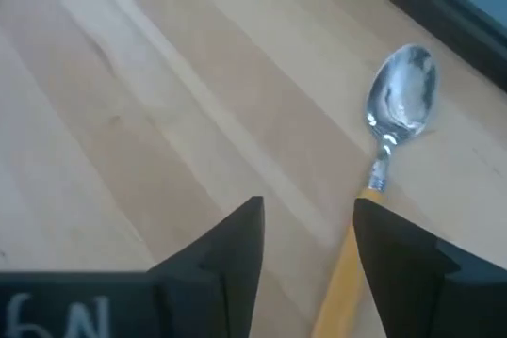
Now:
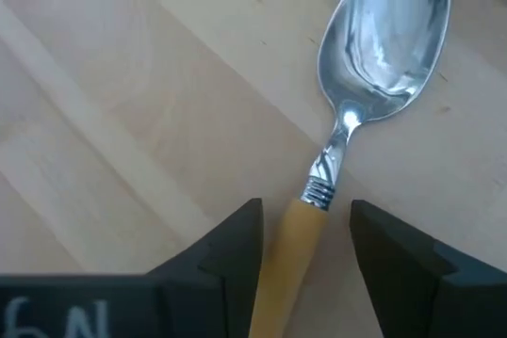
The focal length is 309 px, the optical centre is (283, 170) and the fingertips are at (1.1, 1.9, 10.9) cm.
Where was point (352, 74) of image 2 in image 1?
[388, 115]
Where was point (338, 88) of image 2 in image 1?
[380, 123]
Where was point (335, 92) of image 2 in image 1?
[378, 125]
